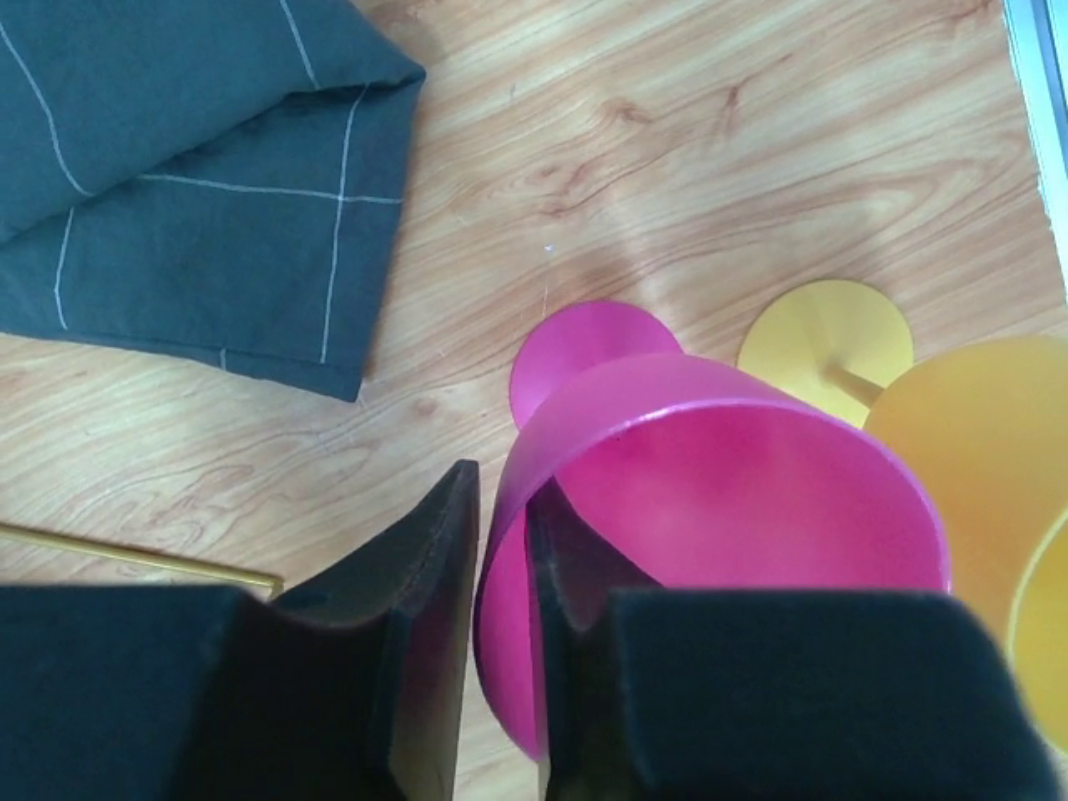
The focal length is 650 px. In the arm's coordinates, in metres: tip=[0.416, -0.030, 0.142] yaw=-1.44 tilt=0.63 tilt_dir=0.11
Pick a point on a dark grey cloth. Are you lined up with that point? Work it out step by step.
Dark grey cloth: pixel (206, 151)
Where the gripper would land if it went straight down: (509, 373)
Offset right in the picture ≈ -0.102 m
Offset up in the picture ≈ 0.083 m
Picture right, in the arm's axes = (cos(yaw), sin(yaw)) = (cos(-1.44), sin(-1.44)) = (0.130, -0.991)
Picture up, in the arm's axes = (-sin(yaw), cos(yaw)) = (0.991, 0.130)
Move = offset right × picture right + offset up × picture up = -0.102 × (0.130, -0.991) + 0.083 × (0.991, 0.130) = (0.069, 0.112) m
Target = tip + move = (0.416, -0.030) + (0.069, 0.112) = (0.485, 0.082) m
Length of the move = √(0.069² + 0.112²) = 0.132 m
Lined up (within 0.02 m)? 0.132 ≥ 0.02, so no
